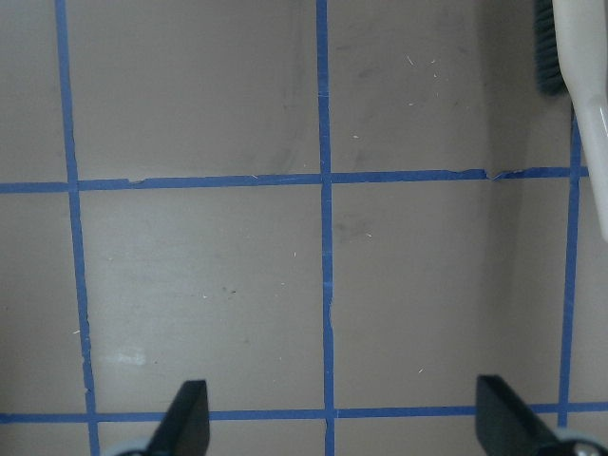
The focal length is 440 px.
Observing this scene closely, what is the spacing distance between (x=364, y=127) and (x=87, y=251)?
29.3 centimetres

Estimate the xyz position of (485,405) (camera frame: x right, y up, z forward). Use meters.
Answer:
(0.056, -0.055, 0.137)

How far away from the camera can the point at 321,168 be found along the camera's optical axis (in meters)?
0.419

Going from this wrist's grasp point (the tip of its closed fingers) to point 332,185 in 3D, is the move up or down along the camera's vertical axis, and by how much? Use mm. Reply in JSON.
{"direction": "up", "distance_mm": 100}

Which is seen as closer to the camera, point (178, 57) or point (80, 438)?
point (178, 57)

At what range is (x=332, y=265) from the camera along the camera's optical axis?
1.412ft

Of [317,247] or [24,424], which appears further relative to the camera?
[24,424]

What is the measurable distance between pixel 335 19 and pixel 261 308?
0.281 m

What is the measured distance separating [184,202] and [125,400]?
21.4cm

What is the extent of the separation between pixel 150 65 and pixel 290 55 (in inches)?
5.11

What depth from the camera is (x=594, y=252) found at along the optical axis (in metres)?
0.425

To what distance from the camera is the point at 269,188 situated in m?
0.422

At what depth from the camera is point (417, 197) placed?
421 millimetres

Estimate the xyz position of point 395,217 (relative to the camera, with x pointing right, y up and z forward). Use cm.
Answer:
(8.7, 1.2, 42.4)

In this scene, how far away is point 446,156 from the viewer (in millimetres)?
416

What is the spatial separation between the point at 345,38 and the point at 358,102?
0.191 feet

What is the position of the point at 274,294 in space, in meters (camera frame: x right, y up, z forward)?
(-0.031, -0.064, 0.435)

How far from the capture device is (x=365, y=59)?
0.405 metres

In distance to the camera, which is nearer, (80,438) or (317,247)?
(317,247)

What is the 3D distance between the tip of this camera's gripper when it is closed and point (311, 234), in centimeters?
27.2

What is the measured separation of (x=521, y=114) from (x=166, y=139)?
333 millimetres

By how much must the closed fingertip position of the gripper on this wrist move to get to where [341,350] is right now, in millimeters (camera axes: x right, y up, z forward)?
(24, -63, 281)

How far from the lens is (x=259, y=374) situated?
17.55 inches

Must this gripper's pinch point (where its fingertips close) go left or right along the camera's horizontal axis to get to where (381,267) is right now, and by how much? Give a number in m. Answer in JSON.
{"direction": "right", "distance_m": 0.062}

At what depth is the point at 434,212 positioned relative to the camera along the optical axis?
1.386ft
